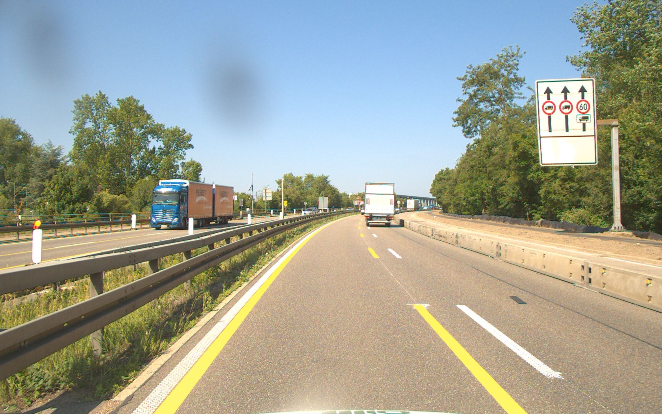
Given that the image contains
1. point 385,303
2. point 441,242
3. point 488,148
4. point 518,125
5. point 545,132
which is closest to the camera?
point 385,303

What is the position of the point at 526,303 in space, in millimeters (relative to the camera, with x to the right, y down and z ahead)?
(3153, 1580, 9232)

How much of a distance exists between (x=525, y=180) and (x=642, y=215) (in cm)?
1631

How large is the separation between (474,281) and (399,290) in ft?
7.76

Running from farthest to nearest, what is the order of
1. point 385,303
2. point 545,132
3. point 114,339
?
1. point 545,132
2. point 385,303
3. point 114,339

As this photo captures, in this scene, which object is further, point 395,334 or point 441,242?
point 441,242

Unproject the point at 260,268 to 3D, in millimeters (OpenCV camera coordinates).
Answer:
(-1896, 1556, 13983)

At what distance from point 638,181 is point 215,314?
2780 cm

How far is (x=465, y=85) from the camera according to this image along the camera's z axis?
5400 cm

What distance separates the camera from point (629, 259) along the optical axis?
17.7m

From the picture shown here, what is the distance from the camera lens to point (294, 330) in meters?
7.12

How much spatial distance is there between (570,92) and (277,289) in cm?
2342

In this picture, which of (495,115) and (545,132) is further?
(495,115)

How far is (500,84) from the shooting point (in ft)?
174

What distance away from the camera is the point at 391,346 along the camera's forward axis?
20.8 ft

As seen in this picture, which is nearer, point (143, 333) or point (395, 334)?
point (143, 333)

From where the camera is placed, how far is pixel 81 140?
79836 millimetres

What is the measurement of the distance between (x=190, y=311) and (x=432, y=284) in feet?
17.5

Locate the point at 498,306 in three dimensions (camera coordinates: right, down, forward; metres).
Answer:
(2.60, 1.58, 8.94)

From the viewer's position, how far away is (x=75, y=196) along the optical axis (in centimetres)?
5317

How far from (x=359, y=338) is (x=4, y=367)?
3.96 metres

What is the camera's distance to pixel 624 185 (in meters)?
29.8

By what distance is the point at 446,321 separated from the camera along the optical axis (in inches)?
298
